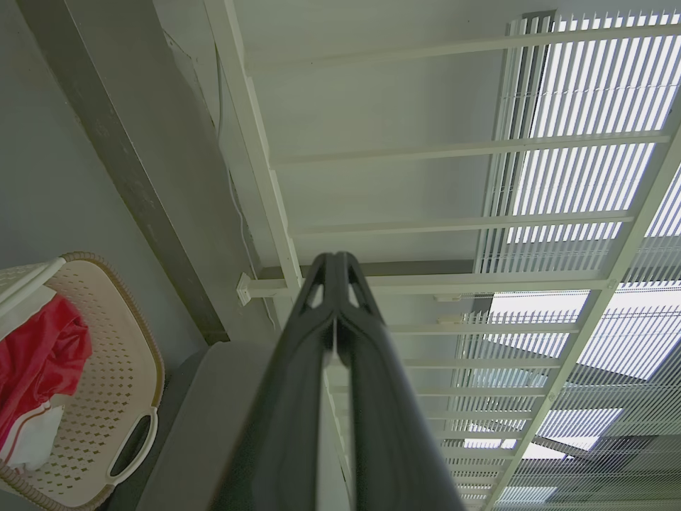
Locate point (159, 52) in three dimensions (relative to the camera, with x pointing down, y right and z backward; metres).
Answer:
(-0.412, -0.367, -0.659)

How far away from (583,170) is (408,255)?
0.56 m

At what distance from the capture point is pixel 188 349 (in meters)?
0.85

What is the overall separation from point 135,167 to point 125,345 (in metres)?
0.31

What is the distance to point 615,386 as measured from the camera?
4.805 feet

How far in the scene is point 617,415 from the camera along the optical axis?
1.60 m

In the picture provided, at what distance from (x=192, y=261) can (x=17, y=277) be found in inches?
17.18

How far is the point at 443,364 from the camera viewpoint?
4.084 ft

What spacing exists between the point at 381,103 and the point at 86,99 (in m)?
0.66

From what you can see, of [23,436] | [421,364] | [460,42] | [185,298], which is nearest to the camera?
[23,436]

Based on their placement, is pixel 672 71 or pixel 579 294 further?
pixel 579 294

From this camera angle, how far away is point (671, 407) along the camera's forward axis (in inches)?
60.85

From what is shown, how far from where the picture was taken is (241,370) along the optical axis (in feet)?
2.30

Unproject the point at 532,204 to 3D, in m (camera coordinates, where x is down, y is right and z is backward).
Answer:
(-0.145, 0.542, -0.999)

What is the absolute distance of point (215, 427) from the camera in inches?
23.90

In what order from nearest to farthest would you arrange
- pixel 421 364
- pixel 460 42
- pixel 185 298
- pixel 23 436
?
pixel 23 436 → pixel 460 42 → pixel 185 298 → pixel 421 364

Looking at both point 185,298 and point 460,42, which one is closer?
point 460,42

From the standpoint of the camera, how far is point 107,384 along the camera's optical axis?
0.53m

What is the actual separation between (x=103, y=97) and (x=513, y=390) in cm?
148.2

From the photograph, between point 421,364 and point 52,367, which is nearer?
point 52,367

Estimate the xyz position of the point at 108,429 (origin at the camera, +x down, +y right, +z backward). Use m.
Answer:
(0.255, -0.339, -0.482)

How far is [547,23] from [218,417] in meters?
1.04

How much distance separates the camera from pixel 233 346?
0.76 metres
